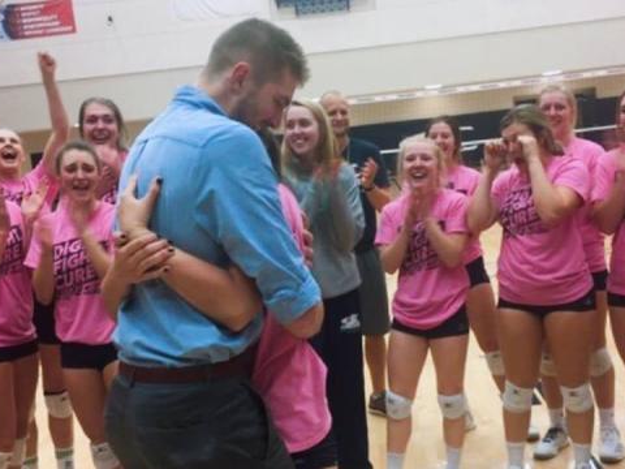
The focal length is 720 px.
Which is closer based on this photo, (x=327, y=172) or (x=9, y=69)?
(x=327, y=172)

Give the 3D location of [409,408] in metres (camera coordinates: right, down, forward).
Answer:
(0.45, 0.81, 3.37)

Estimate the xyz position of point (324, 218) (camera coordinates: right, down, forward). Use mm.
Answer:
(53, -70, 3095)

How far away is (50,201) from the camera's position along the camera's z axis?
3.55 metres

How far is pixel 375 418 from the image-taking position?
14.8 ft

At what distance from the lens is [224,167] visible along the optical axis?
5.23ft

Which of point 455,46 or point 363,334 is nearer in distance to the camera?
point 363,334

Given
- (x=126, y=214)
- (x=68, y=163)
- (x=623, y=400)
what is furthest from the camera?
(x=623, y=400)

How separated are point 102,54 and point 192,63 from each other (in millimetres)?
1332

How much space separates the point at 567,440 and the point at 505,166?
1534 millimetres

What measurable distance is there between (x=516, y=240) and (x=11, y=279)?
226 cm

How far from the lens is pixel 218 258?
1.66 meters

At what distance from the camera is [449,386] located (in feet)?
10.9

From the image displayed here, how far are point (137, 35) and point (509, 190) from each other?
8.88m

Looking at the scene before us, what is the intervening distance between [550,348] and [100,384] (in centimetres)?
197

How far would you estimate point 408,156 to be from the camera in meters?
3.37

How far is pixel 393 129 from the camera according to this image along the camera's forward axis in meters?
11.9

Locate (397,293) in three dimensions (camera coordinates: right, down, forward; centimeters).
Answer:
(41, 28, 342)

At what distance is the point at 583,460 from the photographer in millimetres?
3222

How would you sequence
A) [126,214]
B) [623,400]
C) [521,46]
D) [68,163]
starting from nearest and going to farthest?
[126,214] < [68,163] < [623,400] < [521,46]

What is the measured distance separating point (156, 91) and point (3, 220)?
27.5ft

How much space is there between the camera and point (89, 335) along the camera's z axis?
3070 millimetres

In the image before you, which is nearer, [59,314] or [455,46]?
[59,314]
